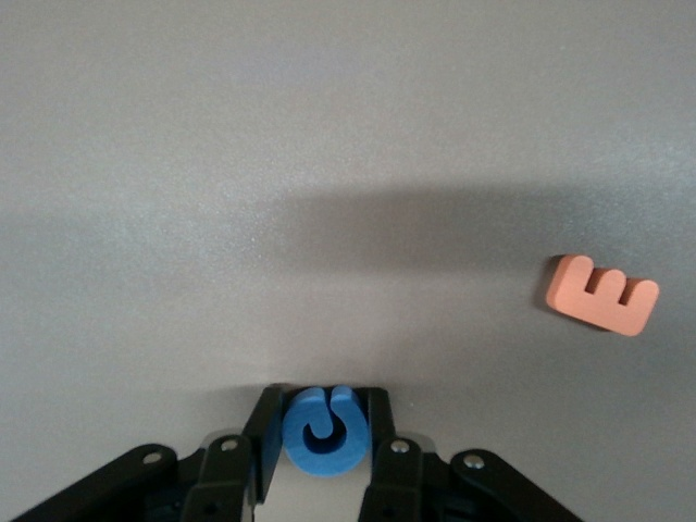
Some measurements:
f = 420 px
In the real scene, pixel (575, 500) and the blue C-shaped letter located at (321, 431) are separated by 10.1 centimetres, point to point.
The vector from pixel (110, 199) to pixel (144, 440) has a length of 9.5 centimetres.
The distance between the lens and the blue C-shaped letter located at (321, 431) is 14.8 centimetres.
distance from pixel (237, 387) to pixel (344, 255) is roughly 6.6 centimetres
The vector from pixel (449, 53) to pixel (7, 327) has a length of 19.6 centimetres.
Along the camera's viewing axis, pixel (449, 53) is 14.4 centimetres out.
